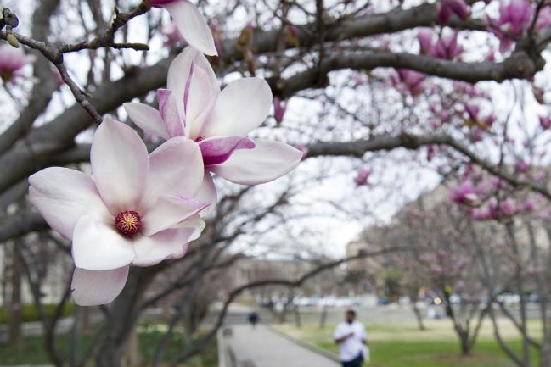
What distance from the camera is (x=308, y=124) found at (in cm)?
550

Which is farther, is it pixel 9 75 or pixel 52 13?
pixel 52 13

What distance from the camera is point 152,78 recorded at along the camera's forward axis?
278 centimetres

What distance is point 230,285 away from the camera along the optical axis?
3211 cm

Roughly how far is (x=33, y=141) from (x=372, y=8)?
11.0 ft

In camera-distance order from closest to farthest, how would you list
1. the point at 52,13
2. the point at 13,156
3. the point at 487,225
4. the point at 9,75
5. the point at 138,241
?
the point at 138,241
the point at 9,75
the point at 13,156
the point at 52,13
the point at 487,225

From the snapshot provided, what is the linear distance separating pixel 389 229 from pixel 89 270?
11666 mm

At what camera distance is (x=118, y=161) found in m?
0.81

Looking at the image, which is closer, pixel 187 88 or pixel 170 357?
pixel 187 88

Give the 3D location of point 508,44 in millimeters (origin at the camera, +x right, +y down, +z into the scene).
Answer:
(1125, -673, 2938)

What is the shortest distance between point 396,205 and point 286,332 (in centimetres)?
1655

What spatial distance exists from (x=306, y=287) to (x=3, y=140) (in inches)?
1117

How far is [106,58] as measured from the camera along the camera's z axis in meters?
3.31

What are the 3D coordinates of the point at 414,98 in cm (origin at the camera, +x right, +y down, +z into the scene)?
(85, -52, 374)

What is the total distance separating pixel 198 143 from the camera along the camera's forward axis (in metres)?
0.83

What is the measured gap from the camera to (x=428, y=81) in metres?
4.56

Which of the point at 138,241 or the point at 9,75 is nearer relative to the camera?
the point at 138,241

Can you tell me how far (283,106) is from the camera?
8.80 feet

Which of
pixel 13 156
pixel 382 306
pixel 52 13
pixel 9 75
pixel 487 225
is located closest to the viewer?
pixel 9 75

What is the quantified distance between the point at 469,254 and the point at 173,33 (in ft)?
32.6

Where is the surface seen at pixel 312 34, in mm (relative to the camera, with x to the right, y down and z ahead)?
(177, -703, 2888)

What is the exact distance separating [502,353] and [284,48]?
14408 millimetres

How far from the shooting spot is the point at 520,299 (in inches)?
368
